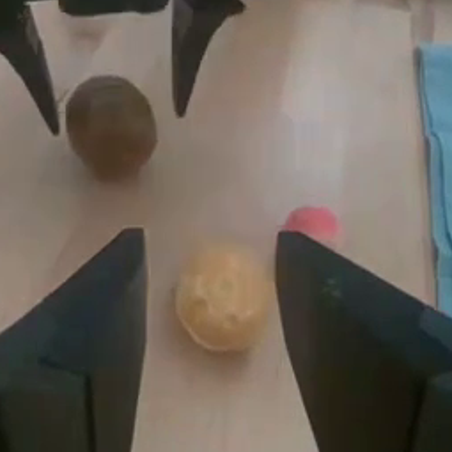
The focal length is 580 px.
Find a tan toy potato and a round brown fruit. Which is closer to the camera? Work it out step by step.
Tan toy potato: at (224, 293), depth ≈ 25.5 cm
Round brown fruit: at (109, 116), depth ≈ 32.4 cm
Depths: 25.5 < 32.4
Closer: tan toy potato
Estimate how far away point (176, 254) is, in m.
0.311
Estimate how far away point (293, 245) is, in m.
0.099
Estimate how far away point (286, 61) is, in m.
0.444
